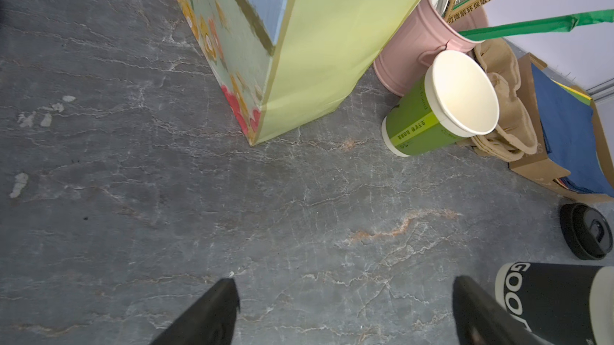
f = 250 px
**To protect a centred gripper from the cup at (556, 311), on which side should a bumper pad go, right or left?**
right

**Gripper's trailing side when heading for the cup at (556, 311), camera view: right or left?**
left

